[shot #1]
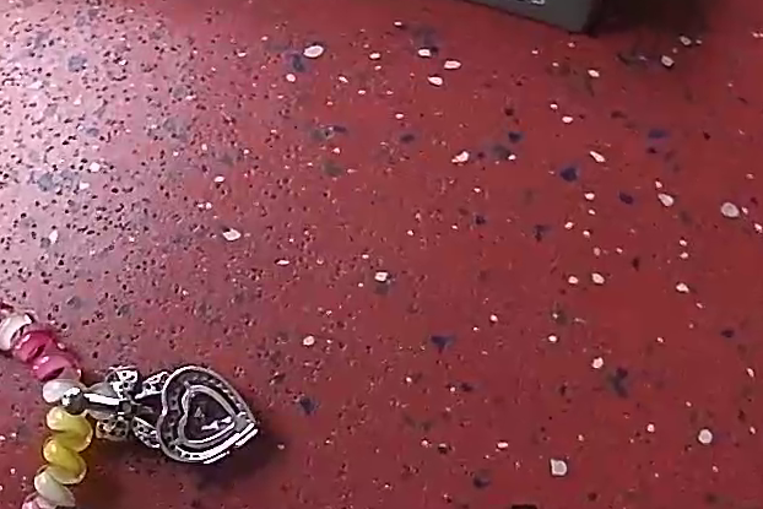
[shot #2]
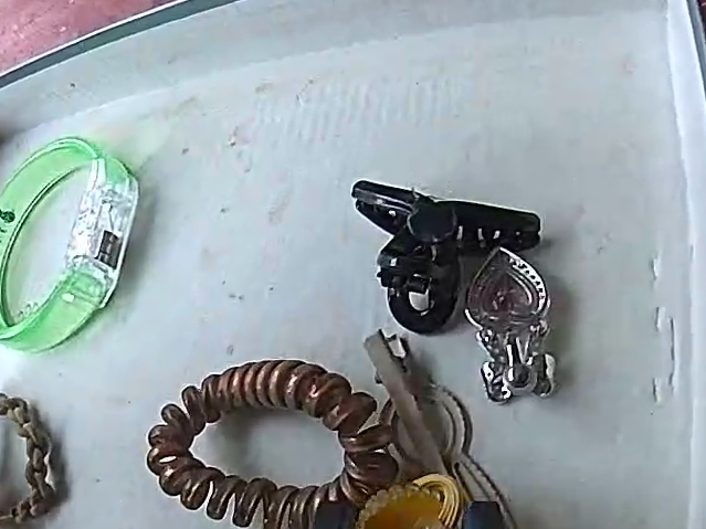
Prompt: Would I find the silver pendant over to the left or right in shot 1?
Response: left

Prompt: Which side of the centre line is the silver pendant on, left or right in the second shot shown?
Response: right

